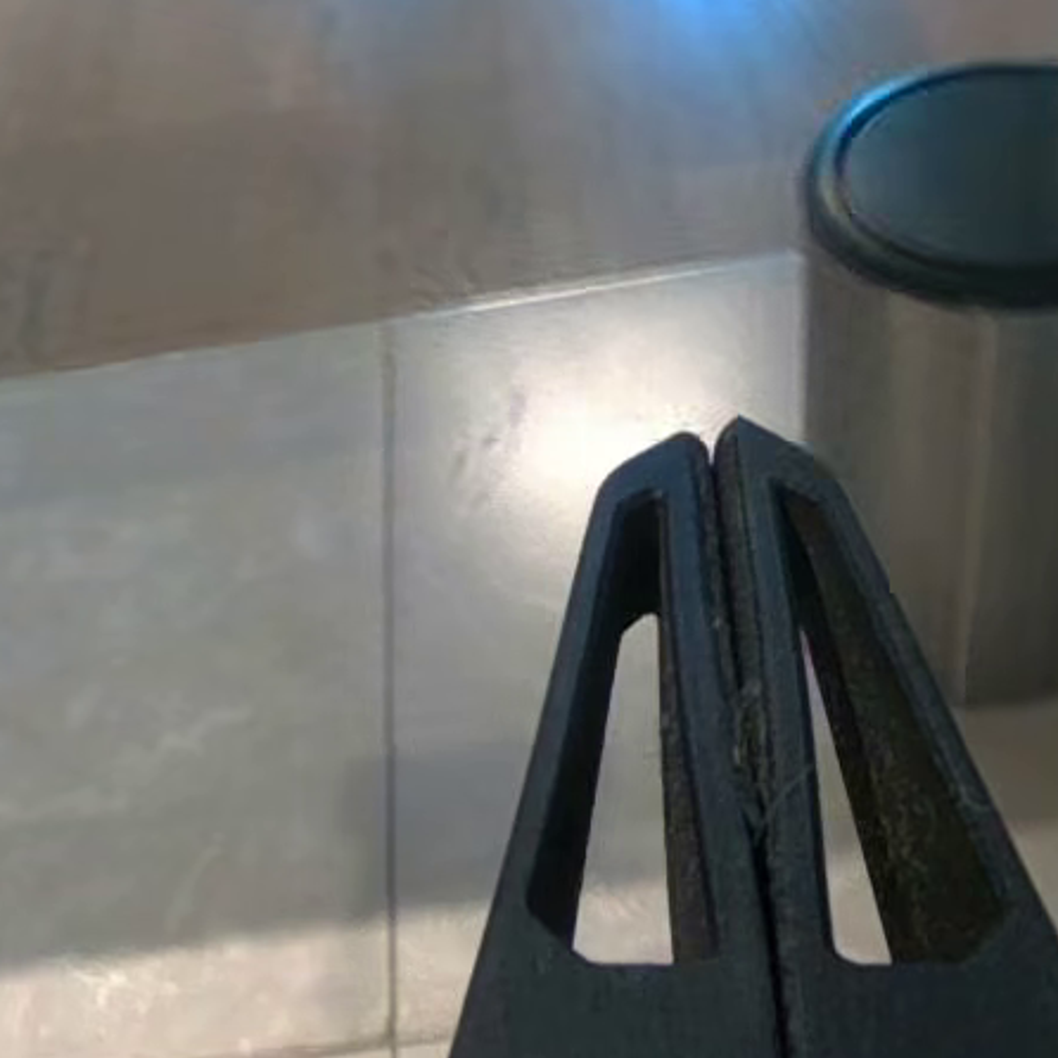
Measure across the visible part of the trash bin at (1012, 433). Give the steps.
Physical size ~ 34.6 cm
Edge pixels: (1012, 65), (1012, 698)
Size in the image = 698 - 65 = 633 px
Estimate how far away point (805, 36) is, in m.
1.365
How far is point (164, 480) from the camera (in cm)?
109.2
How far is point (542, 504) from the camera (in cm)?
103.1
